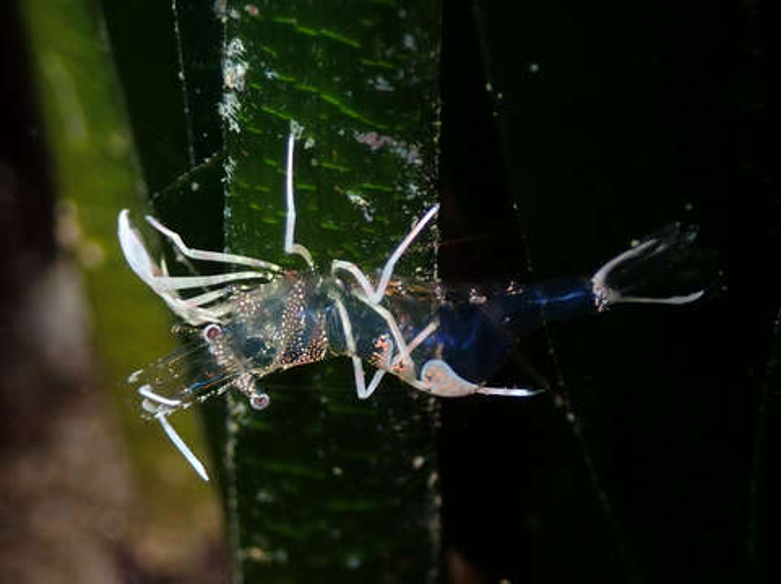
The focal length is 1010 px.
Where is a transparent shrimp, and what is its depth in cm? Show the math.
Location: (362, 318)
Opposite edges: (133, 377), (699, 294)
Apparent span = √((699 − 133)² + (377 − 294)²) = 572 px
Physical span ≈ 2.4 cm
Depth = focal length × physical span / apparent span = 1010 × 2.4 / 572 = 4.2 cm
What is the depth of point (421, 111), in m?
0.039
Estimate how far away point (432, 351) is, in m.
0.043
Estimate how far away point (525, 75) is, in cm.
4.0
